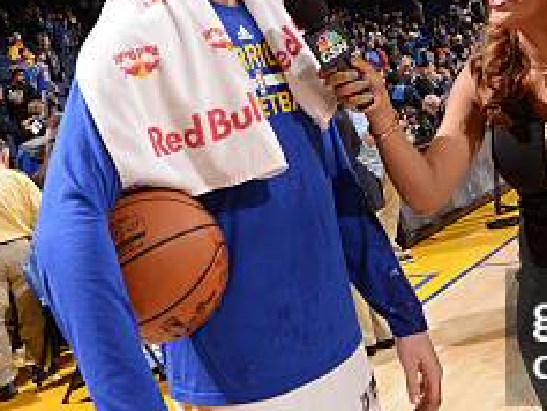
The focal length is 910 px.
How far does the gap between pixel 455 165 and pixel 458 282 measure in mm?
5485

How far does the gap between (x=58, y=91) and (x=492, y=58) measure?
15743mm

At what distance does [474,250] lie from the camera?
333 inches

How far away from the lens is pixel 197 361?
5.63 ft

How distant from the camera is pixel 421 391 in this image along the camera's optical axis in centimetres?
205

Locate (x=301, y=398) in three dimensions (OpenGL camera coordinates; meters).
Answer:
(0.05, -0.36, -1.70)

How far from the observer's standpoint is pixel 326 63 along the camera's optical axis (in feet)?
5.94

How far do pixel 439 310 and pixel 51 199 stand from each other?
544cm

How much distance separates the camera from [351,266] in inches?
81.8

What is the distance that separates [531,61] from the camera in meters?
2.04

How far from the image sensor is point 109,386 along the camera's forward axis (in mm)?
1465

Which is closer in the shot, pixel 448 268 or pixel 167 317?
pixel 167 317

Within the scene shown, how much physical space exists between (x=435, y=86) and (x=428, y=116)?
104 inches

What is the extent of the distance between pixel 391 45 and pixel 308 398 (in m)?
20.0

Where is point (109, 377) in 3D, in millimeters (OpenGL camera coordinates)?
(-252, -267, -1464)

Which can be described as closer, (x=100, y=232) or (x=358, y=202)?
(x=100, y=232)

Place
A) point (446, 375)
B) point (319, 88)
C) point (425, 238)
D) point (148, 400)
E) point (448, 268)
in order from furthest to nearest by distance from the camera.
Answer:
point (425, 238)
point (448, 268)
point (446, 375)
point (319, 88)
point (148, 400)

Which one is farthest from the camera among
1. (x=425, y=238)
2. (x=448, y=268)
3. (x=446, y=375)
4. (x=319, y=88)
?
(x=425, y=238)

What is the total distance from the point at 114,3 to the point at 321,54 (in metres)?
0.41

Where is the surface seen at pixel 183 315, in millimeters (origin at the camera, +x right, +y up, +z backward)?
(-156, -193, -1640)

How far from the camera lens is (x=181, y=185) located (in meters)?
1.63

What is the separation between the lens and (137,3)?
1681 millimetres

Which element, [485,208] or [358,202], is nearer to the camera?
[358,202]
